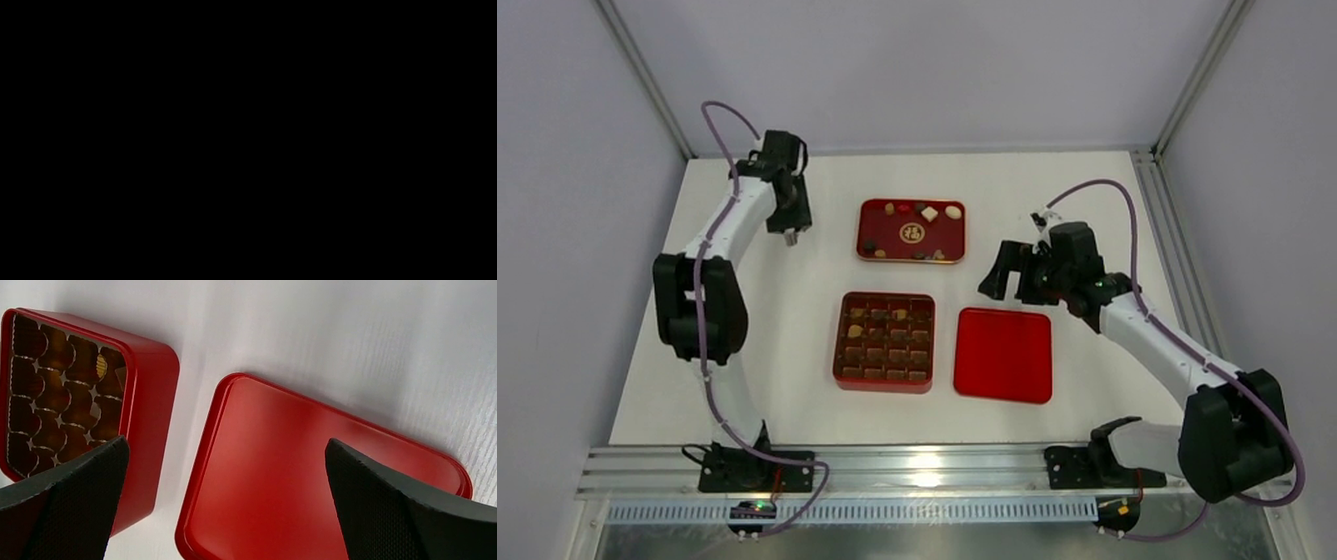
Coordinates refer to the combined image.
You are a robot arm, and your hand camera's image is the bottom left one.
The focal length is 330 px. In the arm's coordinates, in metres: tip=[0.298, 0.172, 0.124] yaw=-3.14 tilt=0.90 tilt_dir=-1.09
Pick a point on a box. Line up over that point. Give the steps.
Box: pixel (151, 414)
Going straight down, the gripper lands at: (300, 416)
Offset right in the picture ≈ -0.122 m
Offset up in the picture ≈ -0.005 m
Picture right, in the arm's axes = (cos(yaw), sin(yaw)) = (cos(-3.14), sin(-3.14)) = (-1.000, -0.002)
Picture up, in the arm's axes = (-sin(yaw), cos(yaw)) = (0.002, -1.000)
Move = offset right × picture right + offset up × picture up = -0.122 × (-1.000, -0.002) + (-0.005) × (0.002, -1.000) = (0.122, 0.005) m
Goal = tip + move = (0.298, 0.172) + (0.122, 0.005) = (0.420, 0.177) m
Length of the move = √(0.122² + 0.005²) = 0.122 m
Lined up to begin with (within 0.02 m)? 0.122 ≥ 0.02, so no
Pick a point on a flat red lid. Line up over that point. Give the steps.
Flat red lid: pixel (322, 489)
Going straight down, the gripper lands at: (300, 416)
Offset right in the picture ≈ 0.018 m
Offset up in the picture ≈ -0.053 m
Picture right, in the arm's axes = (cos(yaw), sin(yaw)) = (cos(-3.14), sin(-3.14)) = (-1.000, -0.002)
Picture up, in the arm's axes = (-sin(yaw), cos(yaw)) = (0.002, -1.000)
Move = offset right × picture right + offset up × picture up = 0.018 × (-1.000, -0.002) + (-0.053) × (0.002, -1.000) = (-0.018, 0.053) m
Goal = tip + move = (0.298, 0.172) + (-0.018, 0.053) = (0.280, 0.225) m
Length of the move = √((-0.018)² + 0.053²) = 0.056 m
Lined up to begin with (within 0.02 m)? 0.056 ≥ 0.02, so no
